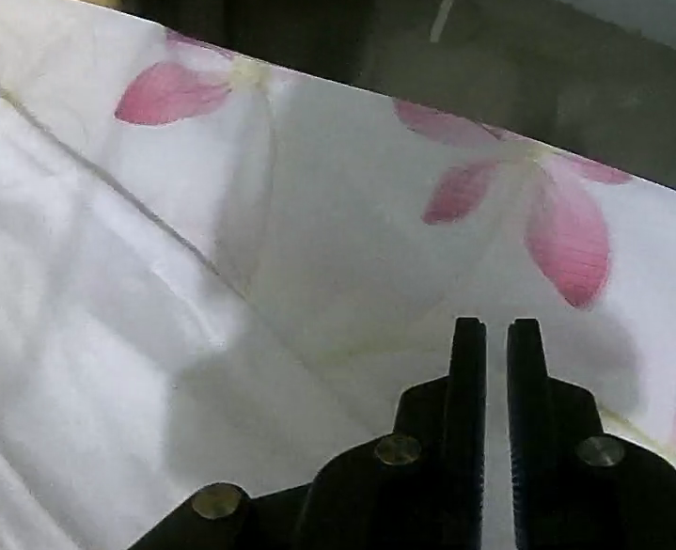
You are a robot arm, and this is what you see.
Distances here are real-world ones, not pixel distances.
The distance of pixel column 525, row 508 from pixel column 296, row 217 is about 0.13 meters.
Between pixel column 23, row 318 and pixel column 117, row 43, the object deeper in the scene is pixel column 117, row 43.
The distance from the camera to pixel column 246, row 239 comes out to 0.19 meters.
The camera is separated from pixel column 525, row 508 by 0.07 meters.
